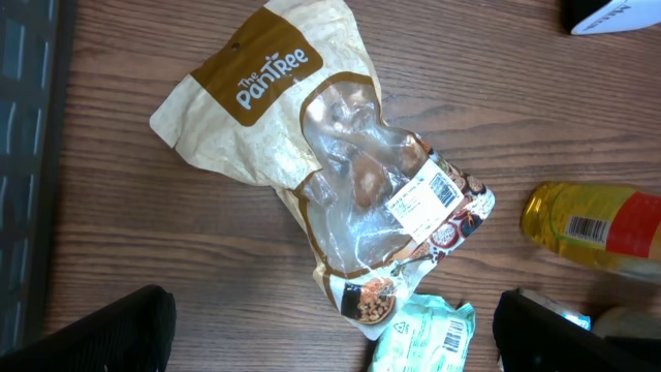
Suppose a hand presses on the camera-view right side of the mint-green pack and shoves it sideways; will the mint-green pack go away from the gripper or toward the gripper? toward the gripper
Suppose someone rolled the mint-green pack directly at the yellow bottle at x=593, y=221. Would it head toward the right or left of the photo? right
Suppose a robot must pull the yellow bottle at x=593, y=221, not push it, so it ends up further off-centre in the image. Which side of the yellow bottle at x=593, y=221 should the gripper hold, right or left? right
